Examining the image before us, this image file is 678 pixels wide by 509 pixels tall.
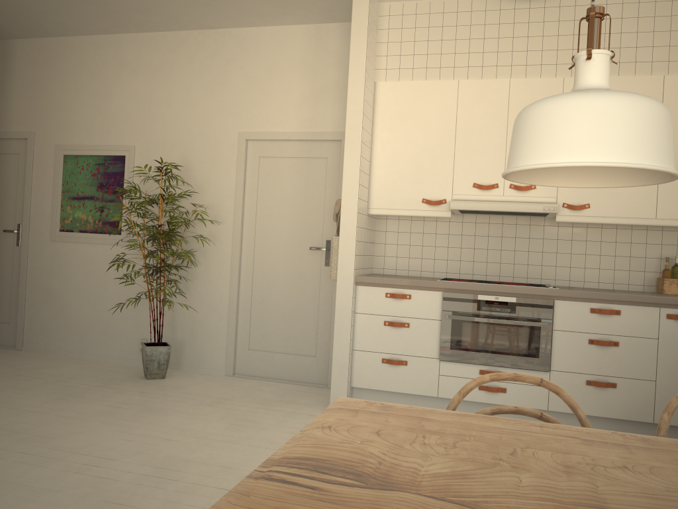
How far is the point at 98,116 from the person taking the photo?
5.25 metres

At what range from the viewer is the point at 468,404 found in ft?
12.7

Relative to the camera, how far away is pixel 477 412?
139cm

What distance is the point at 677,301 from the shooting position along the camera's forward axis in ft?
11.4

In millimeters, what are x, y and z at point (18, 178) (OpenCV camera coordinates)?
(-3013, -672, 5515)

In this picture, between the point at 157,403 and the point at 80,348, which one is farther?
the point at 80,348

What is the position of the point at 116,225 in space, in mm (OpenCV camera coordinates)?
(-1964, -216, 5175)

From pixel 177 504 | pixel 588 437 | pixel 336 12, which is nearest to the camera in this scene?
pixel 588 437

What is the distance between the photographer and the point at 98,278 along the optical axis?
5.23 metres

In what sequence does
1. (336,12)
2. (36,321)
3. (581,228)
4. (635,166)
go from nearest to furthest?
(635,166) < (581,228) < (336,12) < (36,321)

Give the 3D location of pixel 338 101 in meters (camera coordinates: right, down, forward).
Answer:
(-0.01, -1.18, 4.66)

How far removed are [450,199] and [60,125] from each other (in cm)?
364

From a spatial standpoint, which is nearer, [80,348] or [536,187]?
[536,187]

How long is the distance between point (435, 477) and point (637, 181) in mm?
542

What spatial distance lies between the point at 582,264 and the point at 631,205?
1.86 feet

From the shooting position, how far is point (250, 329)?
4870mm

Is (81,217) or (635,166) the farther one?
(81,217)

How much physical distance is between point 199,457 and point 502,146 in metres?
2.73

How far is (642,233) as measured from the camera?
160 inches

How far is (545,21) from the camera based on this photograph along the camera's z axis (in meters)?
3.94

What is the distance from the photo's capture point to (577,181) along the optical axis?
93 centimetres

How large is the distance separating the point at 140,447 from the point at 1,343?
3237 mm

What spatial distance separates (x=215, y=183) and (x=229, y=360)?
58.1 inches
